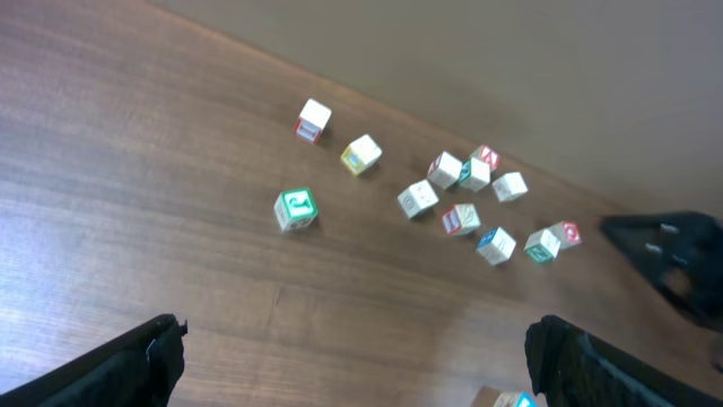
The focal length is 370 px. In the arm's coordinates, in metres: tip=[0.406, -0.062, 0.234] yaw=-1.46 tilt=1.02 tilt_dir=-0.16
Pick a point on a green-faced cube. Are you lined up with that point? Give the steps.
Green-faced cube: at (295, 207)
Spot straight below the gripper: (236, 380)
Error right in the image: about 0.026 m
Error up in the image: about 0.148 m
Image right, in the arm's axes = (cos(yaw), sin(yaw)) = (cos(-1.46), sin(-1.46)) = (0.111, -0.994)
Image up, in the arm's axes = (-sin(yaw), cos(yaw)) = (0.994, 0.111)
Move = error right * image right + error up * image up = 0.026 * (0.111, -0.994) + 0.148 * (0.994, 0.111) = (0.150, -0.009) m
New position = tip + move = (0.406, -0.062) + (0.150, -0.009) = (0.556, -0.071) m
Distance to move = sqrt(0.150^2 + (-0.009)^2) = 0.150 m
Lined up (within 0.02 m)? 0.150 >= 0.02, so no
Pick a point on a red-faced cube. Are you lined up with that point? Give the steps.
Red-faced cube: at (314, 114)
Spot straight below the gripper: (236, 380)
Error right in the image: about 0.035 m
Error up in the image: about 0.267 m
Image right, in the arm's axes = (cos(yaw), sin(yaw)) = (cos(-1.46), sin(-1.46)) = (0.111, -0.994)
Image up, in the arm's axes = (-sin(yaw), cos(yaw)) = (0.994, 0.111)
Move = error right * image right + error up * image up = 0.035 * (0.111, -0.994) + 0.267 * (0.994, 0.111) = (0.269, -0.005) m
New position = tip + move = (0.406, -0.062) + (0.269, -0.005) = (0.675, -0.067) m
Distance to move = sqrt(0.269^2 + (-0.005)^2) = 0.269 m
Lined up (within 0.02 m)? 0.269 >= 0.02, so no
